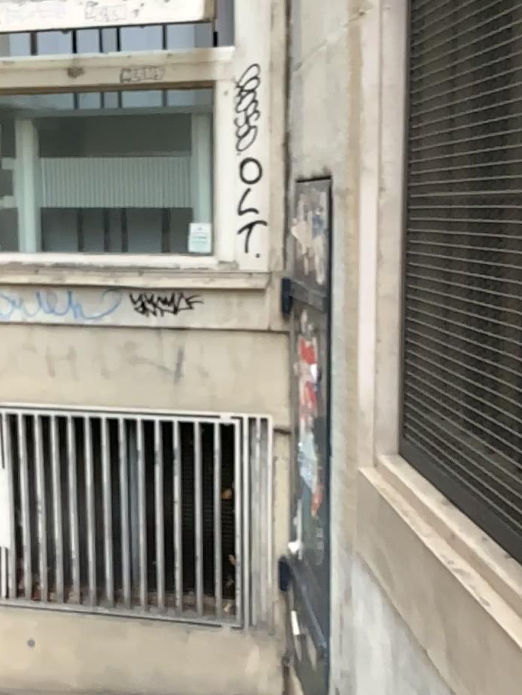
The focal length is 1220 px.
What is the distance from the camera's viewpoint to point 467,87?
178 cm

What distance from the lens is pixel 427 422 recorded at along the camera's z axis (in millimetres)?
1987

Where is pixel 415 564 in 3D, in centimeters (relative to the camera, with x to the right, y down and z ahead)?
(22, 32, 176)

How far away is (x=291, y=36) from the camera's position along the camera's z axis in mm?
2727

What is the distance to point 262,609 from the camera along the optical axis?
3.31 metres

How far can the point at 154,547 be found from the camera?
336 cm

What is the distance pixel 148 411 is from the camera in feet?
10.8

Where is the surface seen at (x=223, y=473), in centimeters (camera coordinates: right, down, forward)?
(-10, 34, 327)

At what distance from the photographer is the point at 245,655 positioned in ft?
11.1

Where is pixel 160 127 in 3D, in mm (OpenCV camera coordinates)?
(-272, -592, 3319)

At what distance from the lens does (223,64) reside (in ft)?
10.2

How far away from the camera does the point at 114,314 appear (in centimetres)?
330
